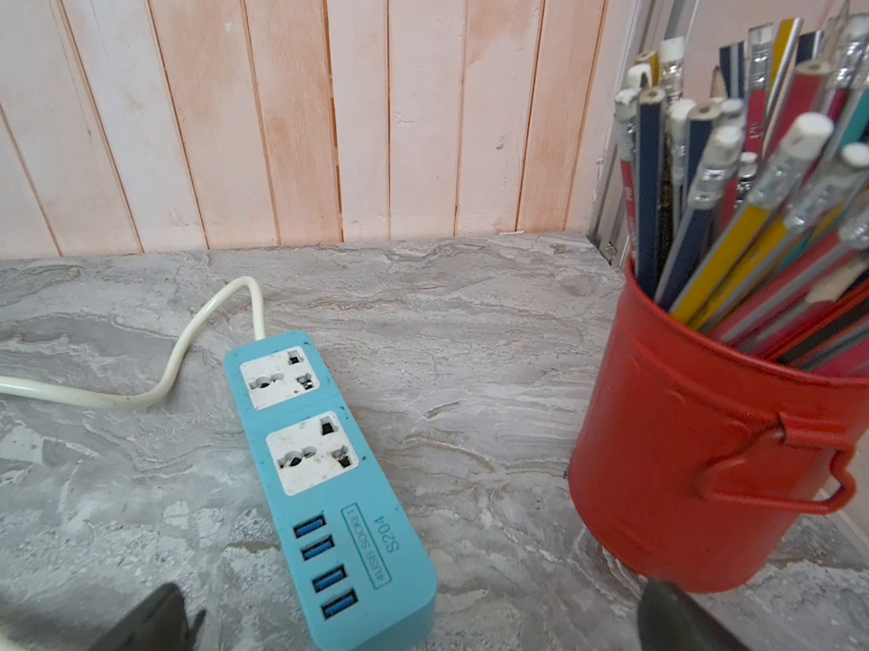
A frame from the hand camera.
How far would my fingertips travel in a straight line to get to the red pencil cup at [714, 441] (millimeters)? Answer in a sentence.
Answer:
Measured at the fingertips, my distance to the red pencil cup at [714, 441] is 122 mm.
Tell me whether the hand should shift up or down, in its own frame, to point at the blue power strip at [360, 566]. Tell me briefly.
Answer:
Go down.
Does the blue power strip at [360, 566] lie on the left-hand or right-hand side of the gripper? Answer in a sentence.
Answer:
To bring the tool in line with the blue power strip at [360, 566], nudge it left.
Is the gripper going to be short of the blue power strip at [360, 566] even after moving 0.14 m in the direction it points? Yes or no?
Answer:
No.
